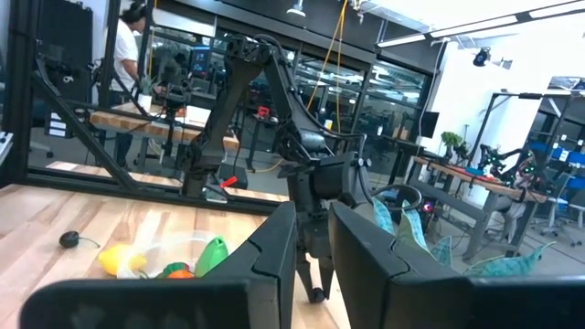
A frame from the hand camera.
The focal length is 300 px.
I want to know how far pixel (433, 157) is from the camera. Pixel (433, 157) sits about 3642mm away.
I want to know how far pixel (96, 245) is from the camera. Pixel (96, 245) sits about 484mm away.
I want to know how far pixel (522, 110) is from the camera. Pixel (522, 110) sits about 3613mm away.
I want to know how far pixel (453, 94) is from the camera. Pixel (453, 94) sits about 4451mm away.
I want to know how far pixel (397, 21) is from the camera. Pixel (397, 21) sits about 4290mm away.
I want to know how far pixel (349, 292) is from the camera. Pixel (349, 292) sits about 83mm away.
